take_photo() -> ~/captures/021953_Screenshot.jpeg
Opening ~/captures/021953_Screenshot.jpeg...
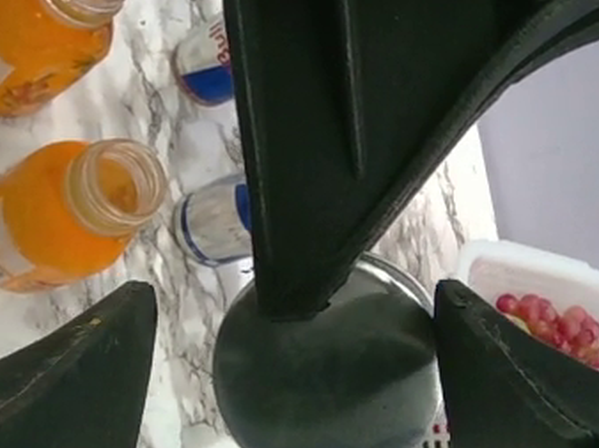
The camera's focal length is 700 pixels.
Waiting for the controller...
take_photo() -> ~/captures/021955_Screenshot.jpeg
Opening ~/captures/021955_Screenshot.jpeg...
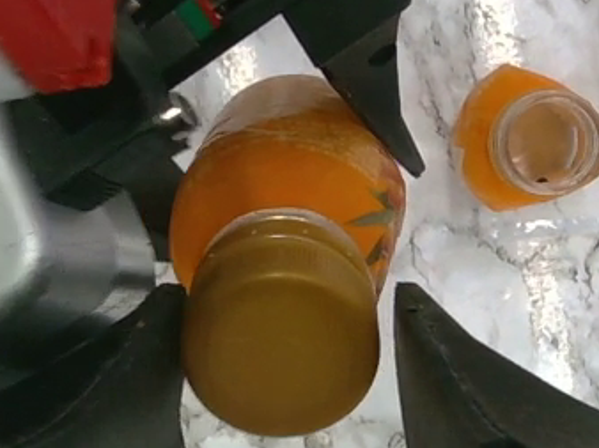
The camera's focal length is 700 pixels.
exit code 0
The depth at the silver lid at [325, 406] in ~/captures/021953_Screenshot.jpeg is 0.15 metres.
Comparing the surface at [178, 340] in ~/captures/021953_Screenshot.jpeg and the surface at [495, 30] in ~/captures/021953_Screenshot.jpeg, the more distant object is the surface at [178, 340] in ~/captures/021953_Screenshot.jpeg.
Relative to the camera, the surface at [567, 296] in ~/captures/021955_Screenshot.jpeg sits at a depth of 0.36 metres.
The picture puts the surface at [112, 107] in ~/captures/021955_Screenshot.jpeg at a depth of 0.07 metres.
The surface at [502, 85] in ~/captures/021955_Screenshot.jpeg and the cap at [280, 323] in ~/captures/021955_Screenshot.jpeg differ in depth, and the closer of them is the cap at [280, 323] in ~/captures/021955_Screenshot.jpeg.
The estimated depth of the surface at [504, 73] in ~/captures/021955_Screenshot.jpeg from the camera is 0.28 metres.
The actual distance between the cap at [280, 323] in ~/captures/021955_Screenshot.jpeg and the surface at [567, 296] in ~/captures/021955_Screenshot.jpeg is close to 0.27 metres.
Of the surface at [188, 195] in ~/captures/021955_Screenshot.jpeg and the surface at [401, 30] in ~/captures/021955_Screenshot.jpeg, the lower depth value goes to the surface at [188, 195] in ~/captures/021955_Screenshot.jpeg.
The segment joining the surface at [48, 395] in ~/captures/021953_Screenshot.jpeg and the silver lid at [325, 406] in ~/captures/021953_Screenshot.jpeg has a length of 0.07 metres.
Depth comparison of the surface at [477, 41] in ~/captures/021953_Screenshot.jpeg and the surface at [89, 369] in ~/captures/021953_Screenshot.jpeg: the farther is the surface at [477, 41] in ~/captures/021953_Screenshot.jpeg.
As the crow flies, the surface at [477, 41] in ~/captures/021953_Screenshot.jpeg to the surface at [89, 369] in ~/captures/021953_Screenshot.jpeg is 0.10 metres.
